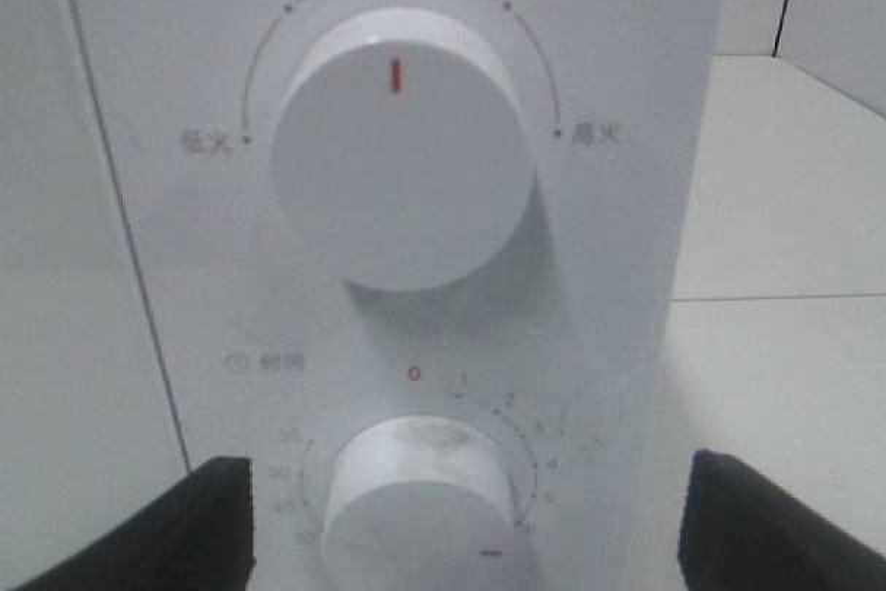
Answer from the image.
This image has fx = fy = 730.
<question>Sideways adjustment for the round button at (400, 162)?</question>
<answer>left: 10 mm</answer>
